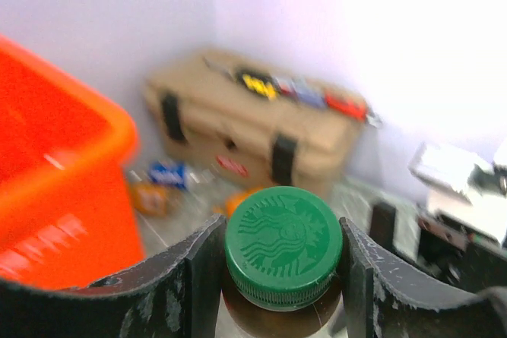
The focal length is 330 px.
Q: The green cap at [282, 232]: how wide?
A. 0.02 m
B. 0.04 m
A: B.
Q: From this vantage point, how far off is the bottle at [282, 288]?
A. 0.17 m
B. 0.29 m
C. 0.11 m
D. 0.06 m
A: C.
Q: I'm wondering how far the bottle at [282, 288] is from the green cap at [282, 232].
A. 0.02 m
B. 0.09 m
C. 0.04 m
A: A.
